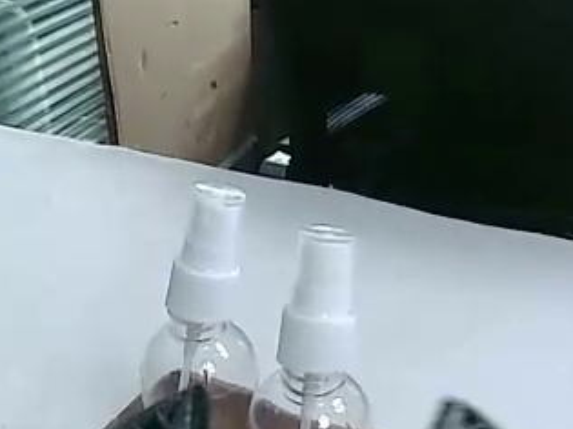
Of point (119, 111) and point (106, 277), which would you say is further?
point (119, 111)

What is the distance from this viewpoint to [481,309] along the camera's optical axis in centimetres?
45.4

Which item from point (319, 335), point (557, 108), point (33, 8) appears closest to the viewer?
point (319, 335)

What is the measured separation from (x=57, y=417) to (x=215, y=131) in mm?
1206

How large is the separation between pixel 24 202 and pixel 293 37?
0.915ft

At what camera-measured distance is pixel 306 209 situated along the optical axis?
1.756ft

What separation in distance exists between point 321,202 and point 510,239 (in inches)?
4.78

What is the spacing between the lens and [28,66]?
1077 millimetres

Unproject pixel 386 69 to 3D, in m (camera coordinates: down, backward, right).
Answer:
(-0.115, -0.672, 0.080)

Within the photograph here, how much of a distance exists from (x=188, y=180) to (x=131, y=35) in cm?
73.1

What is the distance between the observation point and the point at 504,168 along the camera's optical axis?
0.669 m

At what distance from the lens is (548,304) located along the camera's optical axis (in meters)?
0.460

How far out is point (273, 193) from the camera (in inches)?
21.66

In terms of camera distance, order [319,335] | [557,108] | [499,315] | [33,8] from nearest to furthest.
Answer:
[319,335] → [499,315] → [557,108] → [33,8]

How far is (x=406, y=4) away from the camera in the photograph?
2.052 ft

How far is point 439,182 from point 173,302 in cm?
47.3

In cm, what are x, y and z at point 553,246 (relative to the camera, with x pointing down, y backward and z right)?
(2.0, -50.9, 16.4)

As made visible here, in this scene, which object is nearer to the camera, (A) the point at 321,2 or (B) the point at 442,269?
(B) the point at 442,269

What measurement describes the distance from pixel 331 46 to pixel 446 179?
145mm

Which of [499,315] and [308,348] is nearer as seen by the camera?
[308,348]

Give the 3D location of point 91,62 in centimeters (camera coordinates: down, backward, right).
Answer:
(-21.6, -119.0, -27.8)

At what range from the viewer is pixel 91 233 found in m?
0.506

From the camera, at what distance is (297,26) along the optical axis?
2.290 ft
